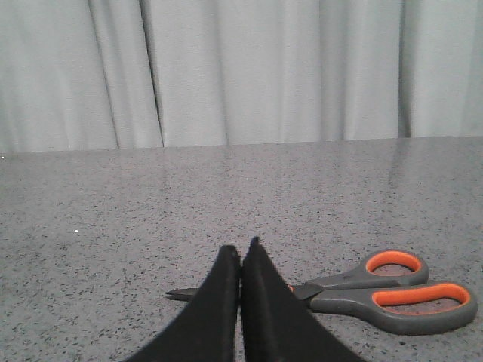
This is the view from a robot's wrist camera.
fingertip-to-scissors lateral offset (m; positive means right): 0.08
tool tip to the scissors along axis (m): 0.10
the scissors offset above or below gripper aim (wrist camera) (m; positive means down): 0.09
